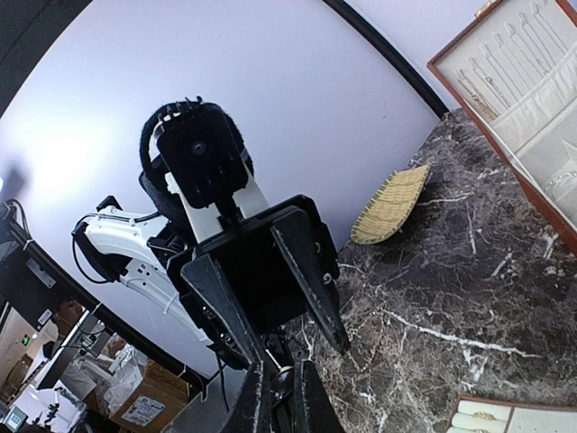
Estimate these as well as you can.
<question>Need depth of pixel (150,276) from the camera. Round it. Tell me briefly.</question>
<answer>It's about 46 centimetres away.</answer>
<question>Measured from the camera, is pixel (380,80) farther than pixel (85,179)? True or false?</question>
<answer>True.</answer>
<question>Find the distance between pixel (211,142) and the camera. Round it. Tell me briefly.</question>
<answer>Somewhere near 15 centimetres.</answer>
<question>Between pixel (211,142) and pixel (150,276), how far is it? Round it. Tell me briefly.</question>
<answer>Best guess: 38 centimetres.</answer>
